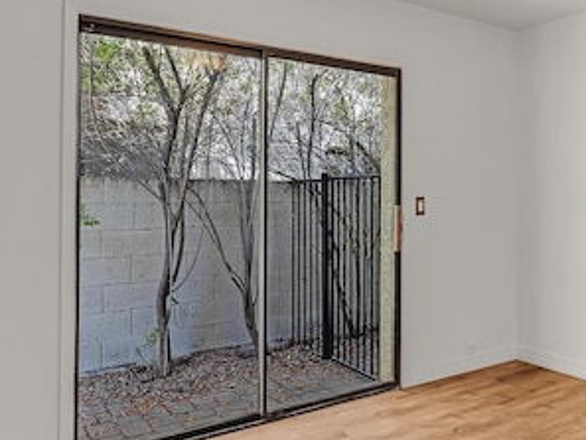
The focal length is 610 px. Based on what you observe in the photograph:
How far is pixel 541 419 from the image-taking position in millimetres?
3316

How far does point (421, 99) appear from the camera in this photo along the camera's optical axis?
13.3 feet

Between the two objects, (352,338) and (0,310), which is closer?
(0,310)

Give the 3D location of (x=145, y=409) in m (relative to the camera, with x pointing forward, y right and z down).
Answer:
(3.55, -0.75, 1.01)

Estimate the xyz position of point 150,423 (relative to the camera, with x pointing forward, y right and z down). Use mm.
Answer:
(3503, -715, 1076)

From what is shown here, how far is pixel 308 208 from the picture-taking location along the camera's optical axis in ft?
12.7

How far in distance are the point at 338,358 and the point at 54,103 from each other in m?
2.27

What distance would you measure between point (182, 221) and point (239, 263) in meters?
0.39

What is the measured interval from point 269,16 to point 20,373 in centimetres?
216

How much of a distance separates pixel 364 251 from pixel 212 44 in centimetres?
161

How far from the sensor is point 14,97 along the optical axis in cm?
298

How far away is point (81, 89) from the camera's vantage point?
3191 mm

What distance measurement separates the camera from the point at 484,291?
173 inches

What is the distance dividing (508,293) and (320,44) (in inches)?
92.3

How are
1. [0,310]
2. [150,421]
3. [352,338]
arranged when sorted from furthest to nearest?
[352,338], [150,421], [0,310]

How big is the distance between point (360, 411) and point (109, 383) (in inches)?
54.0

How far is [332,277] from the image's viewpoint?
159 inches

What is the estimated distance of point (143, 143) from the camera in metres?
3.35

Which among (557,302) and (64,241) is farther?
(557,302)

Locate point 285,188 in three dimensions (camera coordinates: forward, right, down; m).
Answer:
(3.71, -0.02, -0.19)

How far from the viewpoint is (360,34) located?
3.83m

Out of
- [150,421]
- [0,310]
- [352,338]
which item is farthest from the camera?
[352,338]

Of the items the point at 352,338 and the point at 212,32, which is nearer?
the point at 212,32
